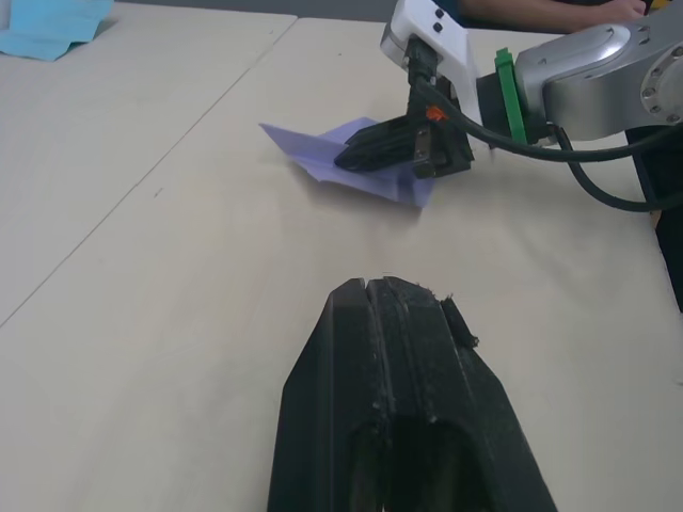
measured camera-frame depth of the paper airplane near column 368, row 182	29 cm
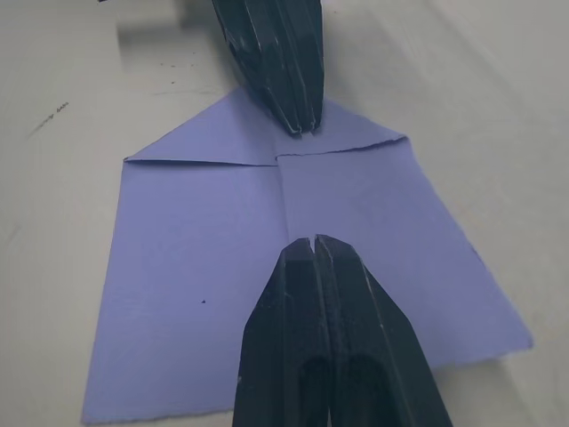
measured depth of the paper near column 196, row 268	10 cm
